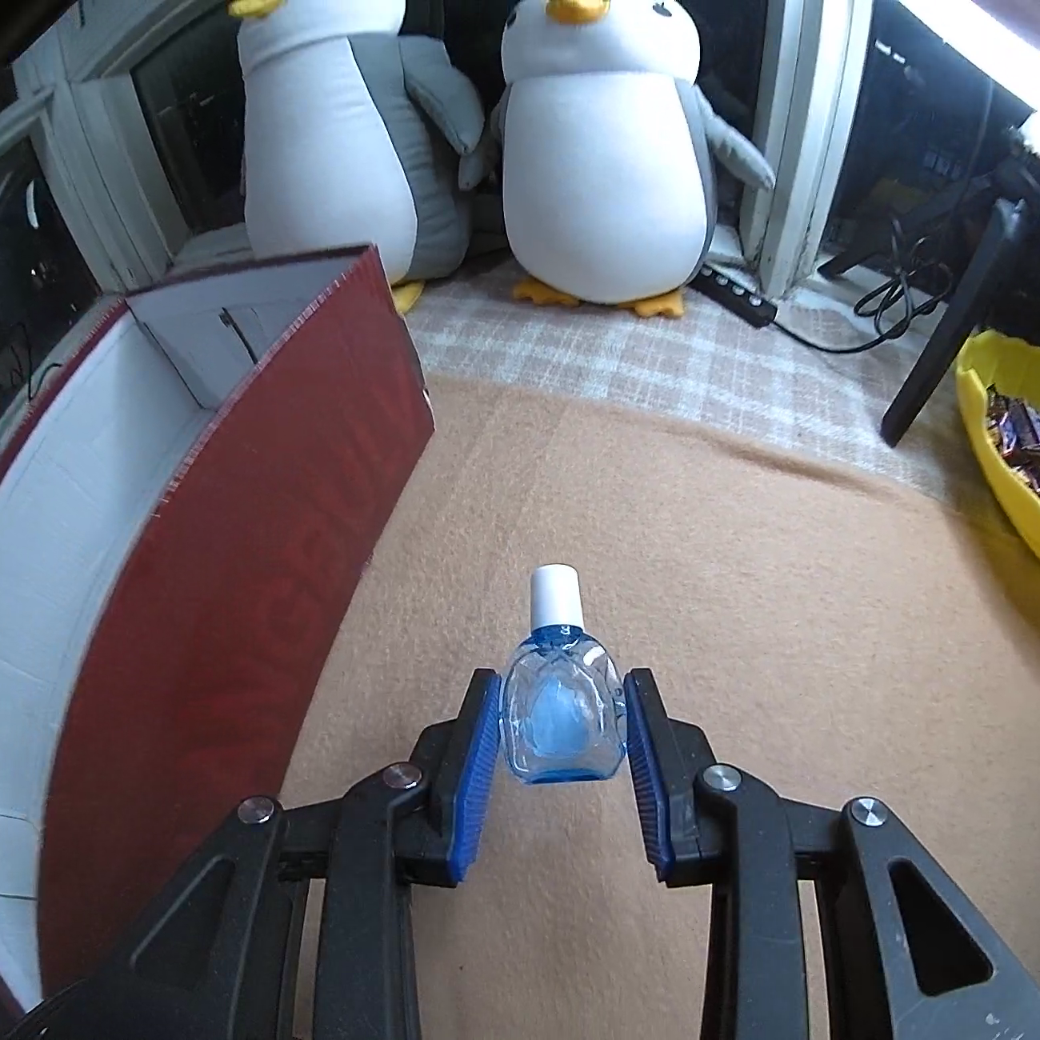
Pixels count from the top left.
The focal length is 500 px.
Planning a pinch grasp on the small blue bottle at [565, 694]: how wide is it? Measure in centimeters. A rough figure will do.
About 3 centimeters across.

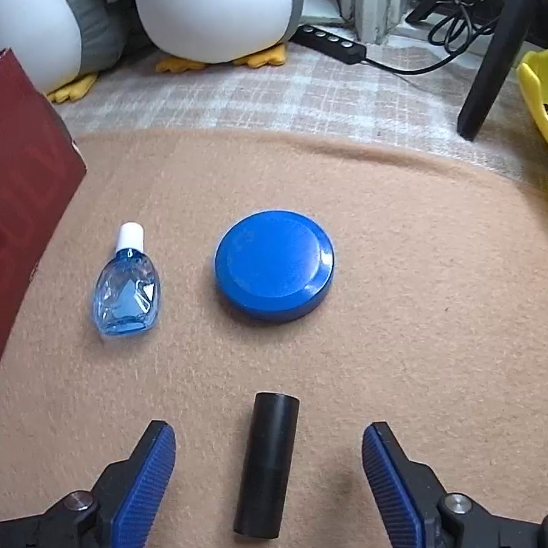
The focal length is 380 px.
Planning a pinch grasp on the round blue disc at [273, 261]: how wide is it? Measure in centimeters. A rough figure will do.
About 5 centimeters across.

